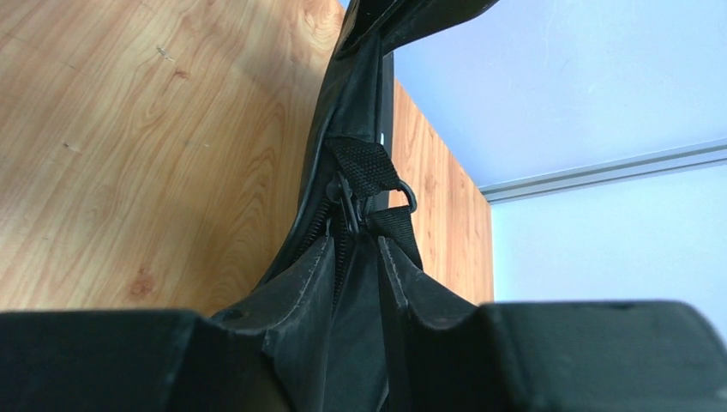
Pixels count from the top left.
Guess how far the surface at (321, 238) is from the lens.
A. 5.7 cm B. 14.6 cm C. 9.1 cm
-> B. 14.6 cm
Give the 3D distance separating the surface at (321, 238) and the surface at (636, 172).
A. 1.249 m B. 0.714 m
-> B. 0.714 m
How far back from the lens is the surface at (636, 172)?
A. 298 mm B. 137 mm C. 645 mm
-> C. 645 mm
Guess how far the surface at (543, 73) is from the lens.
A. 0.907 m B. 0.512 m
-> B. 0.512 m
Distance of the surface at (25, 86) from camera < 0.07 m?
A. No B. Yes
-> A. No
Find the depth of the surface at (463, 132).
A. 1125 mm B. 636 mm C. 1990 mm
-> B. 636 mm
